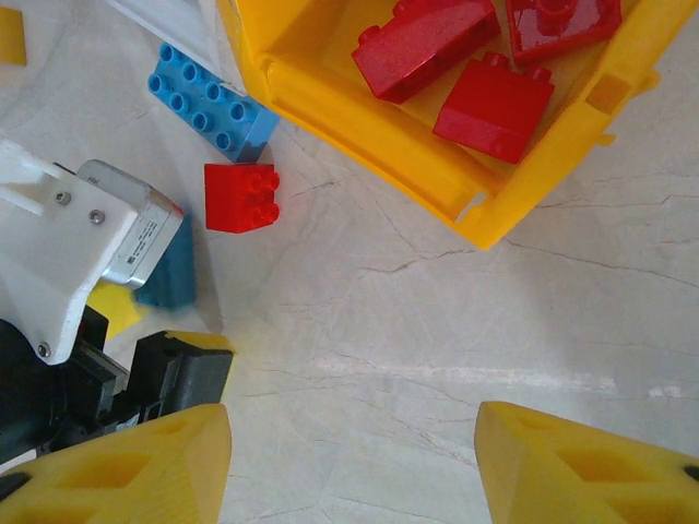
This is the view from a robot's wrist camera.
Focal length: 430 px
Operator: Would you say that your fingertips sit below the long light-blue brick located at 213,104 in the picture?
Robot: Yes.
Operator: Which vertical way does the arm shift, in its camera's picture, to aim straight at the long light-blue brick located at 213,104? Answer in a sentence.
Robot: In the camera picture, the jaws need to travel toward the long light-blue brick located at 213,104 by going up.
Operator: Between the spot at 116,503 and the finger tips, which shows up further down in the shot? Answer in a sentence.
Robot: The spot at 116,503 is further down in the shot.
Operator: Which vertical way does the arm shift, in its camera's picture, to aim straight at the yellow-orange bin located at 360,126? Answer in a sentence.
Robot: In the camera picture, the jaws need to travel toward the yellow-orange bin located at 360,126 by going up.
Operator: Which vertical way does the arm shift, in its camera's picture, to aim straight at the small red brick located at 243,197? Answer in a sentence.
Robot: In the camera picture, the jaws need to travel toward the small red brick located at 243,197 by going up.
